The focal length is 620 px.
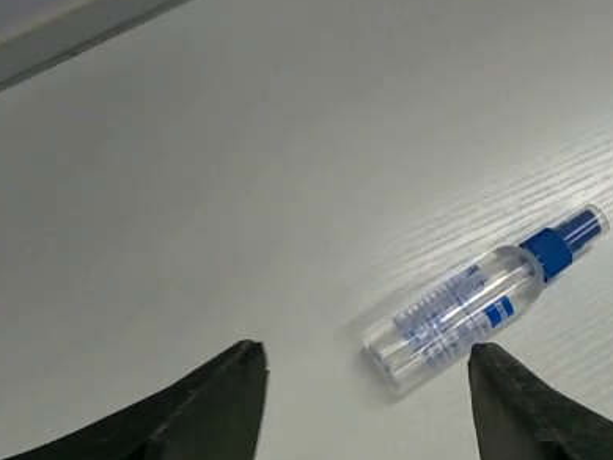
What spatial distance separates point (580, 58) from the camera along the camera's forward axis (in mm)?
328

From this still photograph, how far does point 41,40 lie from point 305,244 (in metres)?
0.20

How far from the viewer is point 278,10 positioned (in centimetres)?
36.3

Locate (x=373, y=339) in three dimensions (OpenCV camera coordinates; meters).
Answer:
(0.034, 0.056, 0.307)

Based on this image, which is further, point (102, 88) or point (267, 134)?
point (102, 88)

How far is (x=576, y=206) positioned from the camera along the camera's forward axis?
30.8cm

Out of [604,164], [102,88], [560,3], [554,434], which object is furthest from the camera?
[102,88]

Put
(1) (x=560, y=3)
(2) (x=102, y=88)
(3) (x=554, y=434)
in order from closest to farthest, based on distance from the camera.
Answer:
(3) (x=554, y=434)
(1) (x=560, y=3)
(2) (x=102, y=88)

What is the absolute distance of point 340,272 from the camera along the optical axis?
1.047 feet

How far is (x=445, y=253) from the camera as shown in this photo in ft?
1.03

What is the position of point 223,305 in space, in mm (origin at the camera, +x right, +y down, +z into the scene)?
(-42, 39, 324)

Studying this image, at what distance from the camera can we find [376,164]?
1.086 feet

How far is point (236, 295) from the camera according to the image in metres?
0.33

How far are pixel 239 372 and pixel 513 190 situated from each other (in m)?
0.23

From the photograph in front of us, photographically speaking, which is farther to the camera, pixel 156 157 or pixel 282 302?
pixel 156 157

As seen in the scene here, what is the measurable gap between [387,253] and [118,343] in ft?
0.48

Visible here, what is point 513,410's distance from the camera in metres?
0.10

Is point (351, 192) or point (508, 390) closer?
point (508, 390)

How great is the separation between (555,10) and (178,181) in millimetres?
228

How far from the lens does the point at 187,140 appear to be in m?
0.35

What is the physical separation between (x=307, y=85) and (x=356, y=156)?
4.9 centimetres

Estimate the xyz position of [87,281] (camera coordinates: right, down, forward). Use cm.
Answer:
(-11.4, 2.8, 33.9)

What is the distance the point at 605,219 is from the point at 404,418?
0.15 m
